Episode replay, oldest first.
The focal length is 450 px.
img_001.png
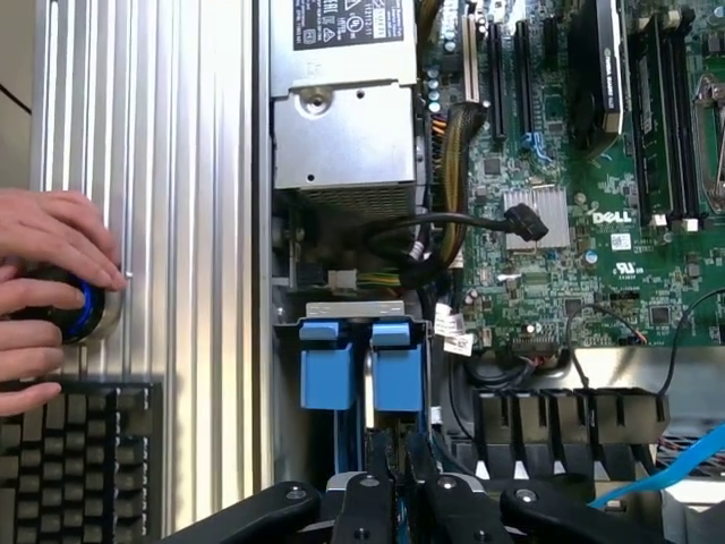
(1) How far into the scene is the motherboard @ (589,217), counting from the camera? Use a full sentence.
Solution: From the viewpoint of this photo, the motherboard @ (589,217) is 32.5 cm away.
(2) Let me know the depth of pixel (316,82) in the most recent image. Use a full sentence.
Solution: The distance from the camera to pixel (316,82) in the most recent image is 20.1 cm.
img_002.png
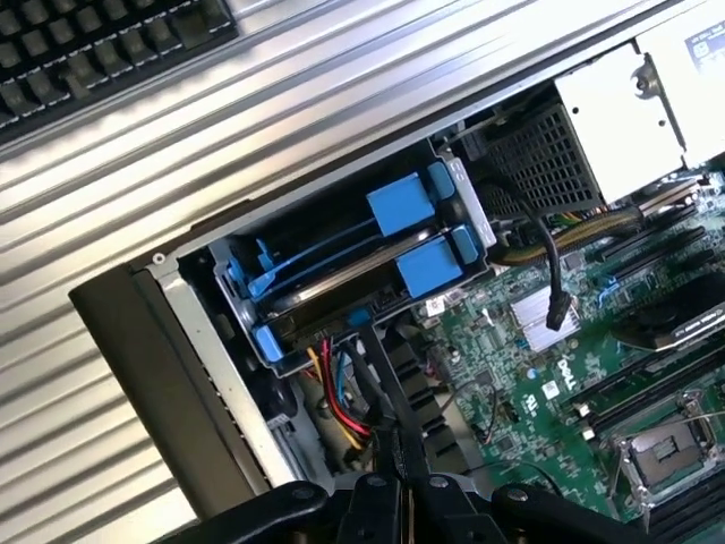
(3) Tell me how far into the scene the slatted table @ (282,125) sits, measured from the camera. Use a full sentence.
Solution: The z-distance from the camera to the slatted table @ (282,125) is 35.5 cm.
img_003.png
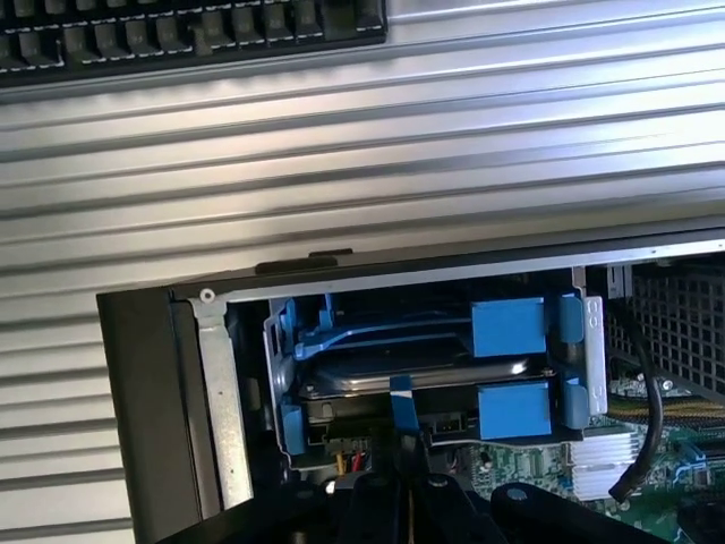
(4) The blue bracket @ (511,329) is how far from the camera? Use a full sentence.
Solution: Along the camera's viewing axis, the blue bracket @ (511,329) is 16.3 cm out.
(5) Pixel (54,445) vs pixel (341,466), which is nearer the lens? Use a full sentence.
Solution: Of pixel (54,445) and pixel (341,466), the shallower in depth is pixel (341,466).
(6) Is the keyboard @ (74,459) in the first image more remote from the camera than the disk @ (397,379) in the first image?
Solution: Yes.
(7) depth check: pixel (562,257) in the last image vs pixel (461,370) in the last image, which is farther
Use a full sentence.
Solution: Comparing pixel (461,370) in the last image and pixel (562,257) in the last image, the more distant object is pixel (461,370) in the last image.
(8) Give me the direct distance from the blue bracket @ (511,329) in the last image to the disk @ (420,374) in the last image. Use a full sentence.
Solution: The distance of the blue bracket @ (511,329) in the last image from the disk @ (420,374) in the last image is about 3.8 cm.
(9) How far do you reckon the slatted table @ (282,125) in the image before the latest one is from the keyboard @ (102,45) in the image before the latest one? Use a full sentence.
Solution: As the crow flies, the slatted table @ (282,125) in the image before the latest one to the keyboard @ (102,45) in the image before the latest one is 13.2 cm.
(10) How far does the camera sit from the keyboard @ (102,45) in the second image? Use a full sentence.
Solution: The estimated depth of the keyboard @ (102,45) in the second image from the camera is 30.2 cm.
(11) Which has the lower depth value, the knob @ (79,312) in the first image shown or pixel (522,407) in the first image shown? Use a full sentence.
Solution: Out of the knob @ (79,312) in the first image shown and pixel (522,407) in the first image shown, closest to the camera is pixel (522,407) in the first image shown.
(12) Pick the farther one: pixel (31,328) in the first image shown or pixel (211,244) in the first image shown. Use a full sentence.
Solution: Given pixel (31,328) in the first image shown and pixel (211,244) in the first image shown, the farther one from the lens is pixel (211,244) in the first image shown.
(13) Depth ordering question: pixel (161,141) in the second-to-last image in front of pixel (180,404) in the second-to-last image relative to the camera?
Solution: No.
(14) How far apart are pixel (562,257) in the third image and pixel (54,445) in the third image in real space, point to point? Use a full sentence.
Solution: A straight line from pixel (562,257) in the third image to pixel (54,445) in the third image would be 38.5 cm long.
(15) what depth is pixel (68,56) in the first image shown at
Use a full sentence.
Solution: By my estimate, pixel (68,56) in the first image shown is 41.7 cm from the camera.
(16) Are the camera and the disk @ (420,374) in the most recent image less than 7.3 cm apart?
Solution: No.
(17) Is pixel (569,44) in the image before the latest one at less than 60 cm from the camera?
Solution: Yes.
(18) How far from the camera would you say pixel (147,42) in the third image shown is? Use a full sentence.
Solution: Pixel (147,42) in the third image shown sits 27.9 cm from the camera.
